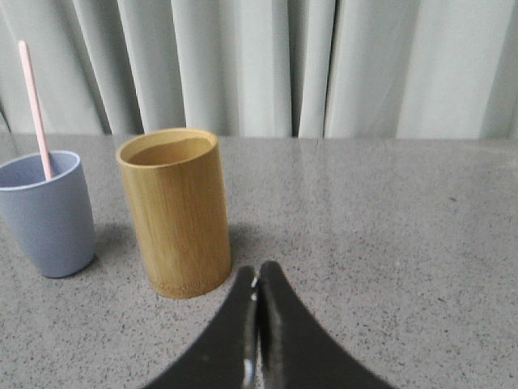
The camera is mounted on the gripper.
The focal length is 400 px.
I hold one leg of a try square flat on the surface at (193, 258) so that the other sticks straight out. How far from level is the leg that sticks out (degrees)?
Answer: 1°.
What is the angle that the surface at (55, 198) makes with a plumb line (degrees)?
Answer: 4°.
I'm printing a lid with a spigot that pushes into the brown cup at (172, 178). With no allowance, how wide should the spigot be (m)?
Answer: 0.077 m.
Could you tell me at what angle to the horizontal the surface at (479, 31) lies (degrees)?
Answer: 88°.
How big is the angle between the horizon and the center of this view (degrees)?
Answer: 29°.
